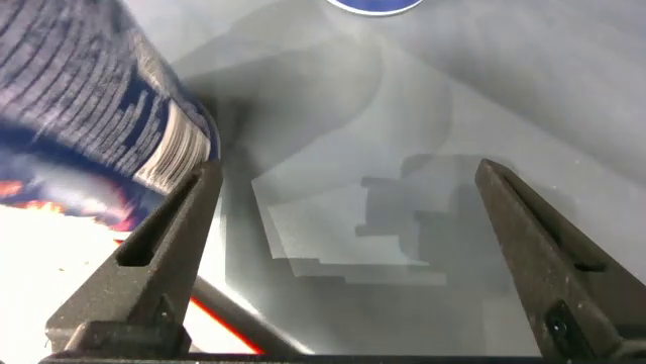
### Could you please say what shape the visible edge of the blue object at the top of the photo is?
Curved, like part of a circle.

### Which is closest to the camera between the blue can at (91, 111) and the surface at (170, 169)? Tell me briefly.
The blue can at (91, 111), by the look of it.

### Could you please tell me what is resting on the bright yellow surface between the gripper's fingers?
The surface between the fingers is actually grey, not bright yellow, and only shadows and reflected light are seen there.

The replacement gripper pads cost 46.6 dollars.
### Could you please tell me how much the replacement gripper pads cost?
The replacement gripper pads cost 46.6 dollars.

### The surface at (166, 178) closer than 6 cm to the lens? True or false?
False

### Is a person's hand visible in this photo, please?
No, there isn't.

